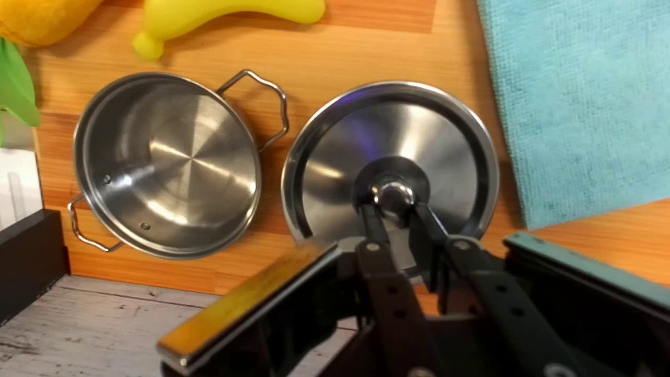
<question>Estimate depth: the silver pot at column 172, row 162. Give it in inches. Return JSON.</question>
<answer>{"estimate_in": 8.8}</answer>
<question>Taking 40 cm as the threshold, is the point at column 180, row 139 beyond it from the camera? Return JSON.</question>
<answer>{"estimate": false}</answer>
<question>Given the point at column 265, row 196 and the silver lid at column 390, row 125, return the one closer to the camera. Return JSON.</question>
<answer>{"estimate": "silver lid at column 390, row 125"}</answer>
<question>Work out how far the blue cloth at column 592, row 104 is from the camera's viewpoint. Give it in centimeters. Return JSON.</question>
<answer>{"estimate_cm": 18.4}</answer>
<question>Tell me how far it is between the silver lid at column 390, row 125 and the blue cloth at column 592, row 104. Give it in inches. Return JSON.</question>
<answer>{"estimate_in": 3.9}</answer>
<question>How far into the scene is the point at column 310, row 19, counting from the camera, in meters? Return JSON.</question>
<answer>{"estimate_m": 0.188}</answer>
